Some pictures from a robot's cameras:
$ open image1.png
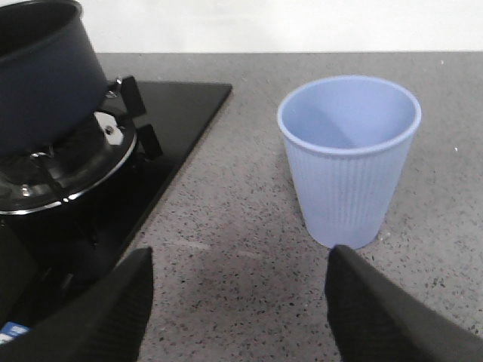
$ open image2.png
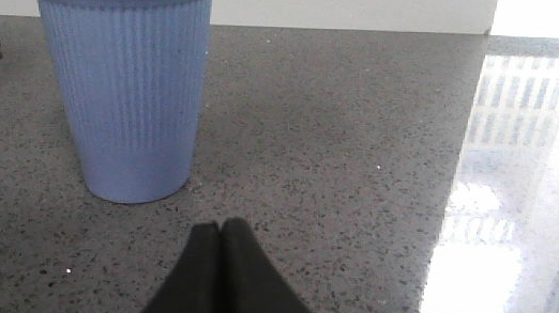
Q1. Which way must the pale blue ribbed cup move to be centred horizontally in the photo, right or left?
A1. right

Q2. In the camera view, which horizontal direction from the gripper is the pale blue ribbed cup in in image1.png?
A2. right

